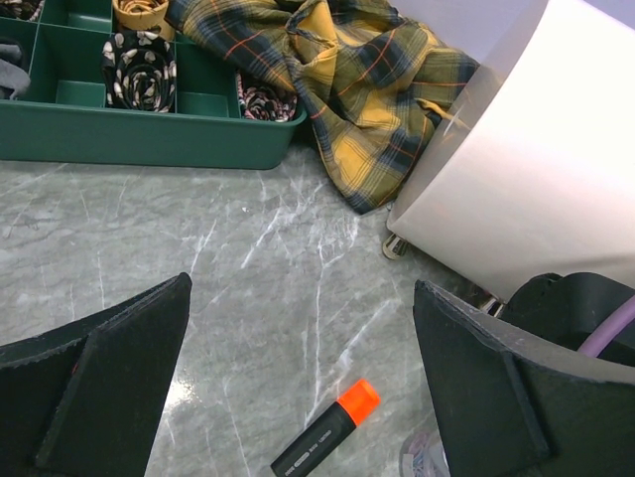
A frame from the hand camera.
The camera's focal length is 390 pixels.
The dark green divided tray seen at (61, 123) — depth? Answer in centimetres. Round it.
32 cm
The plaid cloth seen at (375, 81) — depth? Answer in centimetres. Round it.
42 cm
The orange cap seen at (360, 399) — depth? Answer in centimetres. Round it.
34 cm
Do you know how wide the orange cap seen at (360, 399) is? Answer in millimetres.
31 mm
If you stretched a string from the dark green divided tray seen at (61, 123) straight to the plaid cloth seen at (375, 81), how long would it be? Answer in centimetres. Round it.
31 cm
